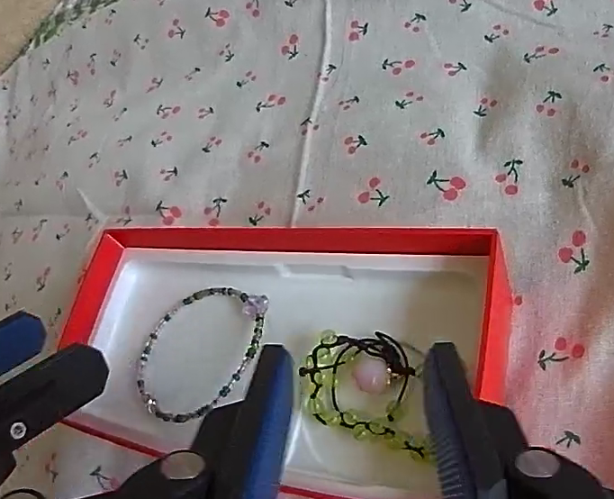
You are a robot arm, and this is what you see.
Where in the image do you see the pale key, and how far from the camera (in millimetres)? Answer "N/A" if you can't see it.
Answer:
N/A
What's the z-distance of the point at x=85, y=219 from the camera? Tell me briefly.
Answer:
Depth: 341 millimetres.
Is there a pink bead in this image?
Answer:
yes
Where in the image can you see a white tray? Answer "N/A" if you can't see it.
Answer:
x=430, y=279
